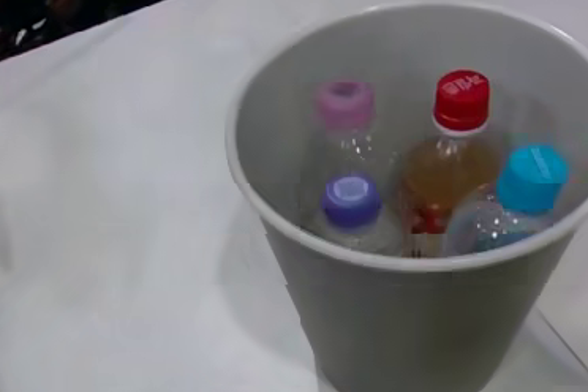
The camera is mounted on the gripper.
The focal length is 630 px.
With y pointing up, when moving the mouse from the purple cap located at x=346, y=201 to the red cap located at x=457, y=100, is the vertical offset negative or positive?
positive

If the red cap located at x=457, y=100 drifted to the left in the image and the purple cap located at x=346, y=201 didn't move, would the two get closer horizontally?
yes

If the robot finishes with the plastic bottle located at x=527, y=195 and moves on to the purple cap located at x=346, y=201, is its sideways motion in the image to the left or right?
left

